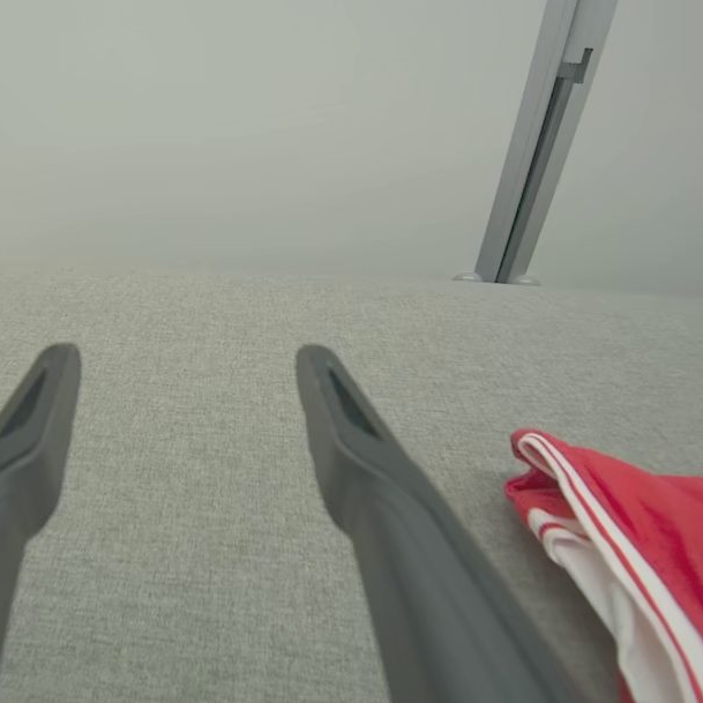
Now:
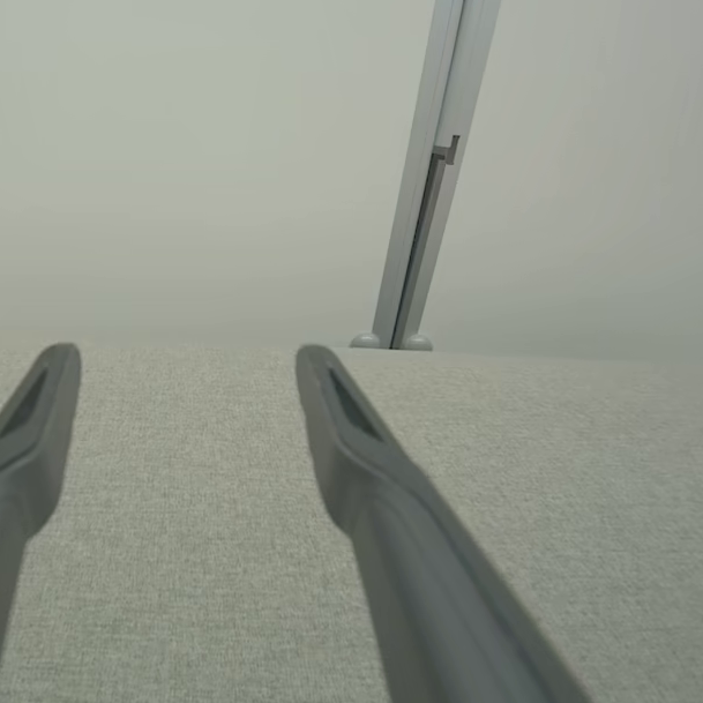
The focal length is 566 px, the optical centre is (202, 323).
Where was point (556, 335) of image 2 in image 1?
[684, 279]
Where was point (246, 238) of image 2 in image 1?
[341, 167]
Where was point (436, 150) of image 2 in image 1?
[563, 69]
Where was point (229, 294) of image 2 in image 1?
[319, 228]
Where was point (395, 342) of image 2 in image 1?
[501, 278]
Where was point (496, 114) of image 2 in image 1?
[638, 23]
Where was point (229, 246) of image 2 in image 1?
[322, 176]
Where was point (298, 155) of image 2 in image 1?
[404, 73]
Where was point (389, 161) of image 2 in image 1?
[508, 78]
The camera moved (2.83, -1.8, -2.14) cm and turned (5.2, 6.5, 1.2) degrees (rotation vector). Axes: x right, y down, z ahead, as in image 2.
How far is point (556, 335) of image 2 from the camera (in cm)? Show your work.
Same point in image 1: (684, 279)
Lens distortion: too large to triangulate
Depth by eye ≈ 76.7 cm
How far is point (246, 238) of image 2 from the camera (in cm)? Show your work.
Same point in image 1: (341, 167)
Lens distortion: small
With the camera's turn undone = (341, 167) rotated by (-5.2, -6.5, -1.2) degrees = (270, 222)
Parallax in x = 270 - 246 = 24 px
Pixels from centre = 270 - 202 = 68 px
Depth = (focal length · move right - pixels from centre · move ahead) / parallax = (566 · 2.83 - 68 · (-2.14)) / 24 = (1601.78 - (-145.52)) / 24 = 1747.3 / 24 = 72.8 cm
